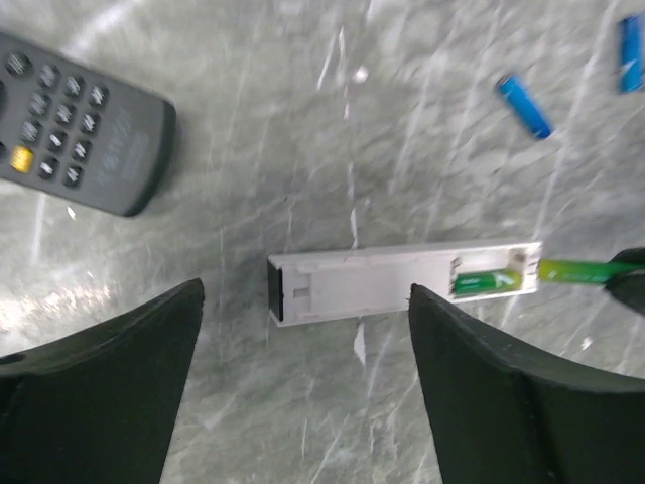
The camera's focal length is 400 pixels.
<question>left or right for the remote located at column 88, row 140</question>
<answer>Looks like left.</answer>
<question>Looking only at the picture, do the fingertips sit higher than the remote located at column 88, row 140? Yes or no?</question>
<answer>No.</answer>
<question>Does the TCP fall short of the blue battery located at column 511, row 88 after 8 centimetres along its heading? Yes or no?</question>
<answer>Yes</answer>
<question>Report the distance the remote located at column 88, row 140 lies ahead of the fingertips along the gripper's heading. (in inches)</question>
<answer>I'd say 1.3 inches.</answer>
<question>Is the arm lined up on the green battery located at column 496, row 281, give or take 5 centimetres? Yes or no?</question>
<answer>No</answer>
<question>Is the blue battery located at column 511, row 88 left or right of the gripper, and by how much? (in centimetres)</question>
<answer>10.6 centimetres to the right.</answer>
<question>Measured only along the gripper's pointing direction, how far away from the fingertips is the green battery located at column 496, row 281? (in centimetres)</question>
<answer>3.9 centimetres from the fingertips.</answer>
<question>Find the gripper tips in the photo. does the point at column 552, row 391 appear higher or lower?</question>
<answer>The point at column 552, row 391 is lower in the photo.</answer>
